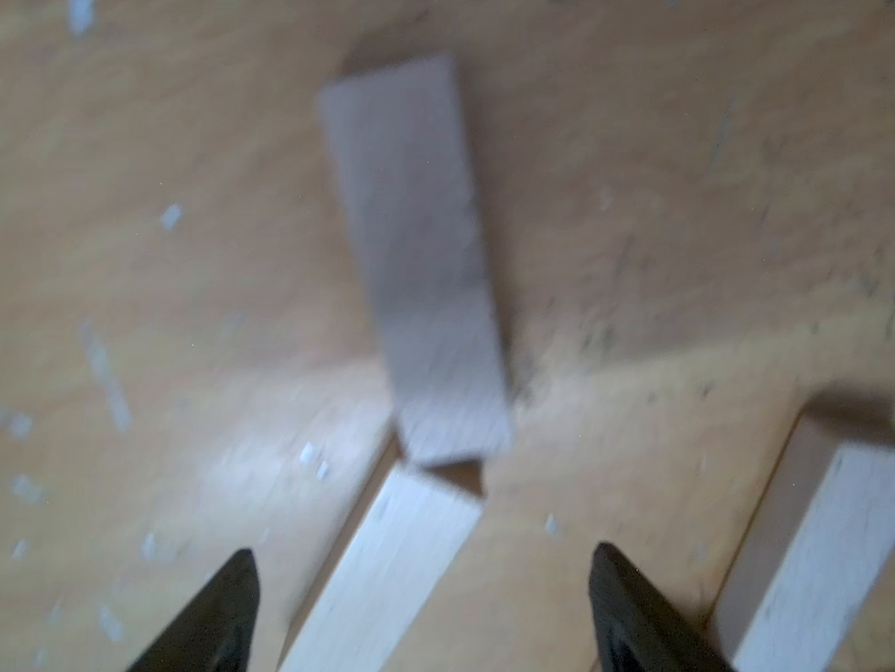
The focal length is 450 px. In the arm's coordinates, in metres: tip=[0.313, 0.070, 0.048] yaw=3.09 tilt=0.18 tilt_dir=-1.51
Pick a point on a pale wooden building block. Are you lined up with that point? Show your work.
Pale wooden building block: pixel (413, 517)
Where the gripper would land: (418, 484)
Offset right in the picture ≈ -0.001 m
Offset up in the picture ≈ -0.010 m
Picture right, in the arm's axes = (cos(yaw), sin(yaw)) = (cos(3.09), sin(3.09)) = (-0.999, 0.052)
Picture up, in the arm's axes = (-sin(yaw), cos(yaw)) = (-0.052, -0.999)
Move = offset right × picture right + offset up × picture up = -0.001 × (-0.999, 0.052) + (-0.010) × (-0.052, -0.999) = (0.002, 0.010) m
Target = tip + move = (0.313, 0.070) + (0.002, 0.010) = (0.315, 0.080) m
Distance to move = √(0.002² + 0.010²) = 0.010 m
Lined up (within 0.02 m)? 0.010 < 0.02, so yes
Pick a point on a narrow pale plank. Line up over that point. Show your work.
Narrow pale plank: pixel (408, 176)
Where the gripper would land: (418, 484)
Offset right in the picture ≈ -0.003 m
Offset up in the picture ≈ 0.075 m
Picture right, in the arm's axes = (cos(yaw), sin(yaw)) = (cos(3.09), sin(3.09)) = (-0.999, 0.052)
Picture up, in the arm's axes = (-sin(yaw), cos(yaw)) = (-0.052, -0.999)
Move = offset right × picture right + offset up × picture up = -0.003 × (-0.999, 0.052) + 0.075 × (-0.052, -0.999) = (-0.001, -0.075) m
Target = tip + move = (0.313, 0.070) + (-0.001, -0.075) = (0.312, -0.005) m
Distance to move = √((-0.001)² + (-0.075)²) = 0.075 m
Lined up to begin with (within 0.02 m)? 0.075 ≥ 0.02, so no
